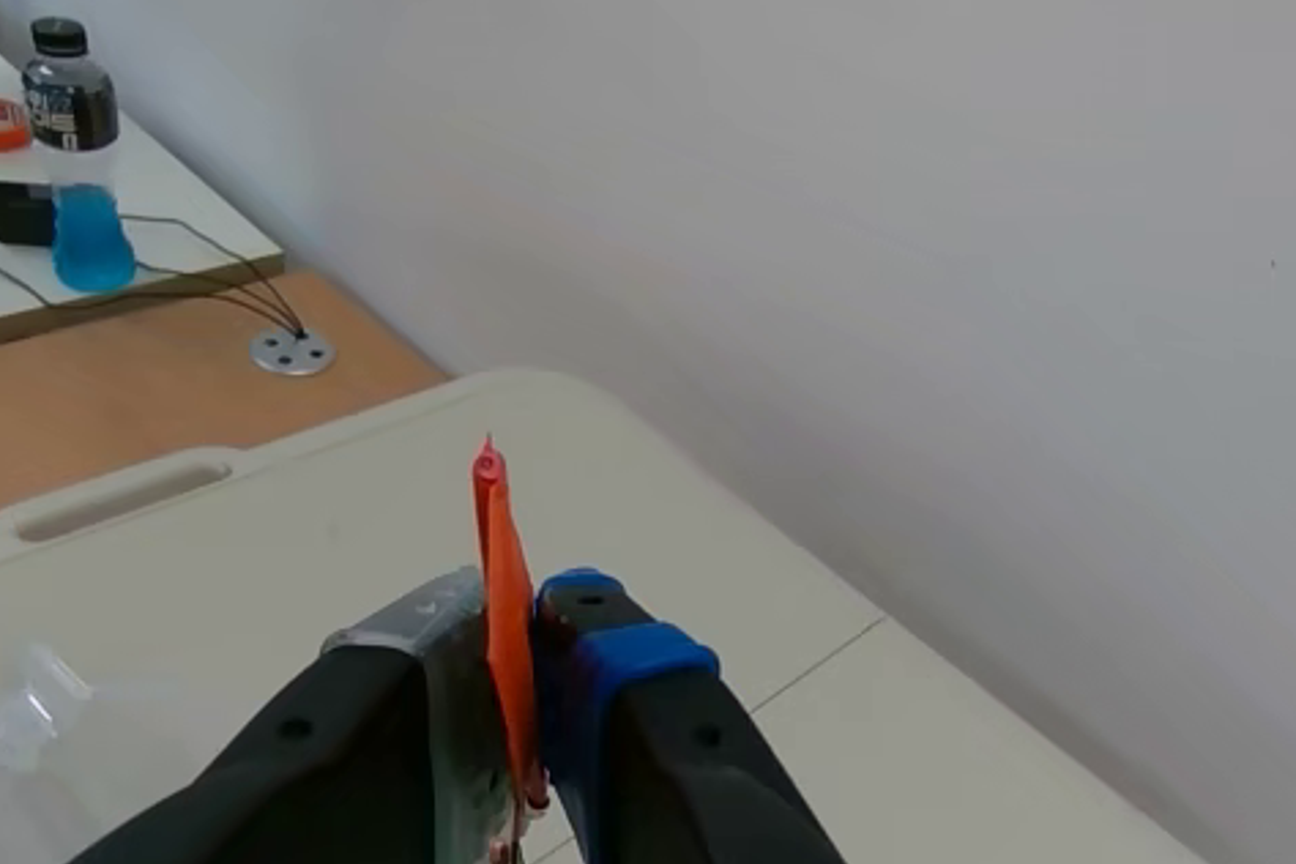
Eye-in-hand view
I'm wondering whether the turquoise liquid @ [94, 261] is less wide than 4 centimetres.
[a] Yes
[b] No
[b]
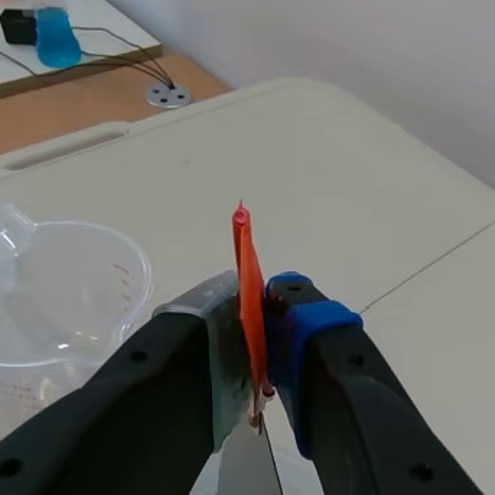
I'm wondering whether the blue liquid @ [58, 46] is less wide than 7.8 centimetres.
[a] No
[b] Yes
[b]
